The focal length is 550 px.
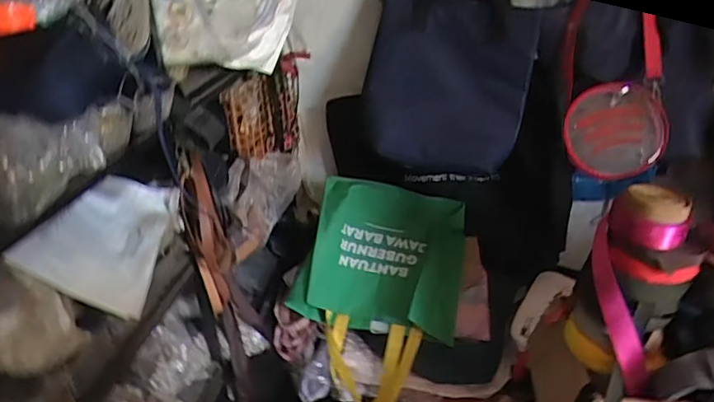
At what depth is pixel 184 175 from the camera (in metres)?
0.869

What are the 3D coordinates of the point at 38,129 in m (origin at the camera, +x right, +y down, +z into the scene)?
(-0.289, -0.065, 0.496)

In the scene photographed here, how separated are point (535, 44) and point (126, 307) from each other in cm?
101.2

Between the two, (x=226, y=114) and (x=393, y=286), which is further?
(x=393, y=286)

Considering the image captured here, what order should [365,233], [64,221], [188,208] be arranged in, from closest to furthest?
[64,221], [188,208], [365,233]

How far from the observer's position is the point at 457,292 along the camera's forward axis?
1.350 meters

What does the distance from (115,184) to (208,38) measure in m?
0.271

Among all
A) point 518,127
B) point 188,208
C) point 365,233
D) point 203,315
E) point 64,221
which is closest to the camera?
point 64,221

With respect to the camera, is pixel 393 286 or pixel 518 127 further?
pixel 393 286

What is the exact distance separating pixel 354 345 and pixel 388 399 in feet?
0.519

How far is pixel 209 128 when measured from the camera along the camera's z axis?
84.0cm

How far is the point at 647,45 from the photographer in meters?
1.125

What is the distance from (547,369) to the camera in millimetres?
1105

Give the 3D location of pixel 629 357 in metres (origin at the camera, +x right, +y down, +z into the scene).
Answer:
(0.439, 0.252, 0.881)

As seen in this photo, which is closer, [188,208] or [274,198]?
[188,208]

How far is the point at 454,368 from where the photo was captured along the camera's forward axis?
133.6cm

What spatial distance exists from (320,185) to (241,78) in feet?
1.424

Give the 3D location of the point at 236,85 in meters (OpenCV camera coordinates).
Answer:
(-0.241, -0.231, 1.090)

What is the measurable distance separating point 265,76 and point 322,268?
469 millimetres

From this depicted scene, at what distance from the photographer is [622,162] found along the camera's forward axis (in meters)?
1.188

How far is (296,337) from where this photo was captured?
135.8cm

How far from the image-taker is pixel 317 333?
1.364m

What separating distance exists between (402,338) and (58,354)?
80.4 cm
